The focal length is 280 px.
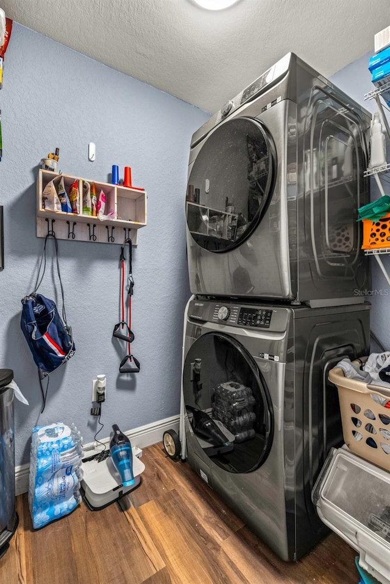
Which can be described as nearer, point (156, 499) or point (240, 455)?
point (240, 455)

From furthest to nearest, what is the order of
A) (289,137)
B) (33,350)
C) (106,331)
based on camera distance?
(106,331)
(33,350)
(289,137)

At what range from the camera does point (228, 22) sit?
4.73 ft

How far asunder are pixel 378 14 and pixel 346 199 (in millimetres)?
939

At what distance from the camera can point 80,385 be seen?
1699mm

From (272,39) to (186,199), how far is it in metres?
0.97

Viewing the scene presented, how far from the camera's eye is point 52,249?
161 centimetres

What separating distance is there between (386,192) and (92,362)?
1906 mm

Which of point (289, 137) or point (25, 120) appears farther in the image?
point (25, 120)

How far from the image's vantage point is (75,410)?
5.52 feet

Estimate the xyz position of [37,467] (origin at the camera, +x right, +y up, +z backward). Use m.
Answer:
(-0.74, -0.82, -1.33)

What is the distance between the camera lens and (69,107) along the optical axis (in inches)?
64.2

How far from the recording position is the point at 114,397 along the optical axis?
183 cm

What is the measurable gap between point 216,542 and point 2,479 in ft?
3.16

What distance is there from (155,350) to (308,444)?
3.73ft

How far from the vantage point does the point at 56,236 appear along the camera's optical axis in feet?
5.26

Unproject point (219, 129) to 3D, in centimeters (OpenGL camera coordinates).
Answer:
(13, 83, -145)

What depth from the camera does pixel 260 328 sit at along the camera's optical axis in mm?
1186

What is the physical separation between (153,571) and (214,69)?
2580 mm

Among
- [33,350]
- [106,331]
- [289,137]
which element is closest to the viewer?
[289,137]

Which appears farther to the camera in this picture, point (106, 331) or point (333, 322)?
point (106, 331)

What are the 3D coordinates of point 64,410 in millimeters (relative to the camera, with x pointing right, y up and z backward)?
(-754, -691, -1649)

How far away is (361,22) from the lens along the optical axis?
1433 mm
